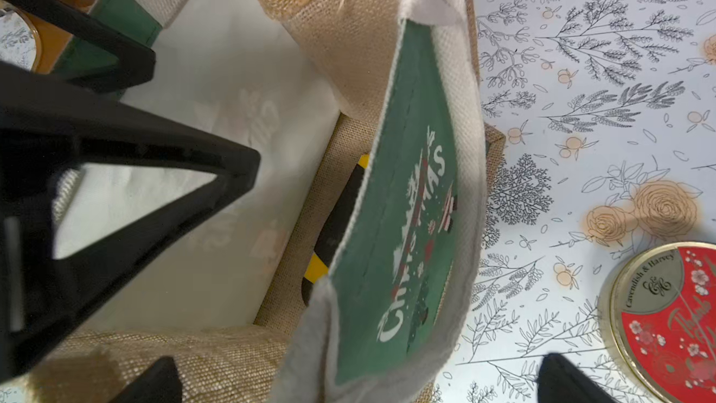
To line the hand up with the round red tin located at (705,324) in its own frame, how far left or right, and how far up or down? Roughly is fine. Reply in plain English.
The sideways and vertical offset from the gripper's axis to the round red tin located at (705,324) is 22 cm right and 9 cm down.
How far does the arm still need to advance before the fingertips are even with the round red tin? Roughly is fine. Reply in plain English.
In the pointing direction, the distance still to close between the jaws and the round red tin is 10 cm.
